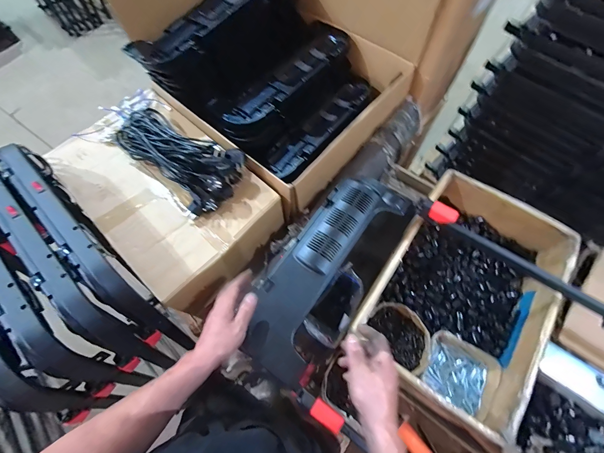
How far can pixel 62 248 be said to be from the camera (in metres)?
0.480

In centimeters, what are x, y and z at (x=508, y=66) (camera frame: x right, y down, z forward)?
(77.5, -60.0, 105.4)

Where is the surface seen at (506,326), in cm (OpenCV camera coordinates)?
(50.2, 24.6, 68.8)

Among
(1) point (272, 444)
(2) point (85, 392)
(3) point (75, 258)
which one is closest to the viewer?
(1) point (272, 444)

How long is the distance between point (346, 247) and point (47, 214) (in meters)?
0.576

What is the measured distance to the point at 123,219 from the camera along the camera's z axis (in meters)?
0.642

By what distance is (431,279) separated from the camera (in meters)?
0.770

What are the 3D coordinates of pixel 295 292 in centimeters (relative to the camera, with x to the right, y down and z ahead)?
(-1.3, 13.9, 59.0)

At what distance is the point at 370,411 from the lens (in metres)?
0.391

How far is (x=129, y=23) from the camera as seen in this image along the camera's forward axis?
2.920 feet

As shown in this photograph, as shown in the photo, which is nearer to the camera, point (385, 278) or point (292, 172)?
point (385, 278)

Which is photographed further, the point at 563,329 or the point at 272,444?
the point at 563,329

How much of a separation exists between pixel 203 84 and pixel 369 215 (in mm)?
587

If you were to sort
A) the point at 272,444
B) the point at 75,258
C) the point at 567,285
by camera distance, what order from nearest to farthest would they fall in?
the point at 272,444 < the point at 75,258 < the point at 567,285

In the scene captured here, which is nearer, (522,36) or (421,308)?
(421,308)

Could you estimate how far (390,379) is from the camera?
16.34 inches

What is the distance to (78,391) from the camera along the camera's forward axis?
1.752 feet

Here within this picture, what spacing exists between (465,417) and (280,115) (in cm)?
80.1

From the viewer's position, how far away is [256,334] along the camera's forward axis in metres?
0.548

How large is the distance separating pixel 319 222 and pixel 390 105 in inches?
16.94

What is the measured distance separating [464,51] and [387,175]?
0.552 m

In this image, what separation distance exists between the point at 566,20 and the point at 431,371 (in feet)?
3.740

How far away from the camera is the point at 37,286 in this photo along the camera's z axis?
0.462 m
